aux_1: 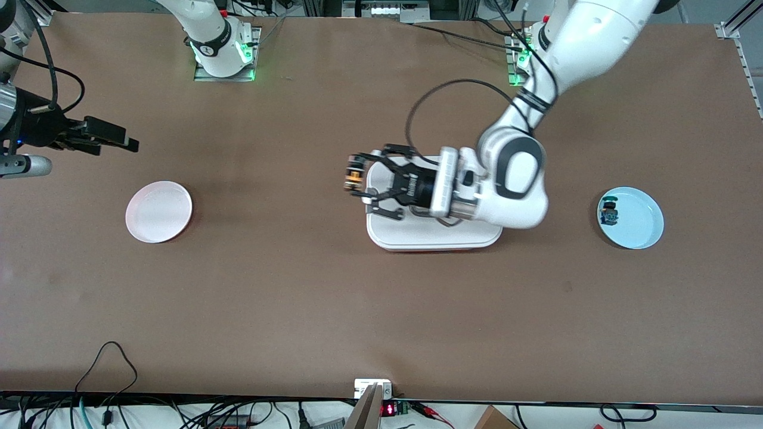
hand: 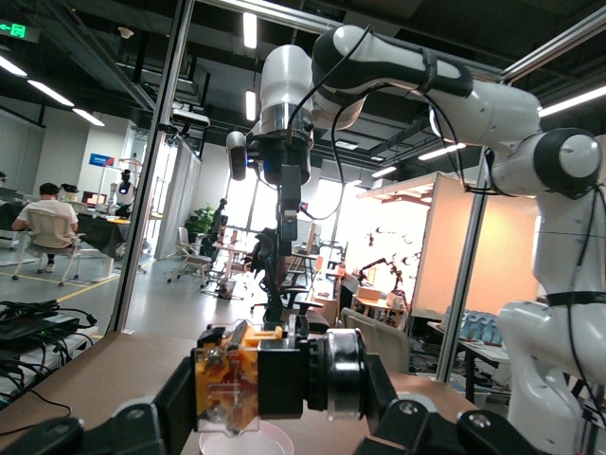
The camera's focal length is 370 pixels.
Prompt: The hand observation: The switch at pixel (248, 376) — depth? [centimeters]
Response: 13.7 centimetres.

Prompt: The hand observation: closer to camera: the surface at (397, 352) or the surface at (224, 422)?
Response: The surface at (224, 422).

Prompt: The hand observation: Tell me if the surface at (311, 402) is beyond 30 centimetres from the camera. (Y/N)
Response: N.

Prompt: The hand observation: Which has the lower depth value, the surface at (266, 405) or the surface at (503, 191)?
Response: The surface at (266, 405).

